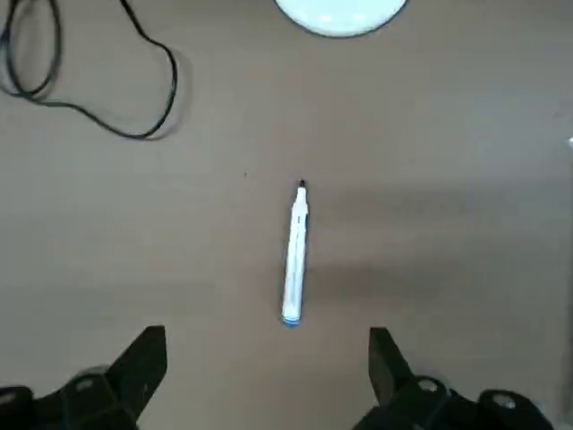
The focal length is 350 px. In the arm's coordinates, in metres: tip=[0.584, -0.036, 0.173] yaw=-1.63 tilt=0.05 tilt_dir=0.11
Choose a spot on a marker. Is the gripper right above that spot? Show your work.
Marker: pixel (294, 253)
Where the gripper would land: (283, 258)
Error right in the image ~ 0.010 m
Error up in the image ~ 0.006 m
Image right, in the arm's axes = (cos(yaw), sin(yaw)) = (cos(-1.63), sin(-1.63)) = (-0.059, -0.998)
Image up, in the arm's axes = (-sin(yaw), cos(yaw)) = (0.998, -0.059)
Move = error right * image right + error up * image up = 0.010 * (-0.059, -0.998) + 0.006 * (0.998, -0.059) = (0.005, -0.010) m
New position = tip + move = (0.584, -0.036) + (0.005, -0.010) = (0.589, -0.046) m
Distance to move = sqrt(0.005**2 + (-0.010)**2) = 0.011 m
Lined up (within 0.02 m)? 0.011 < 0.02, so yes
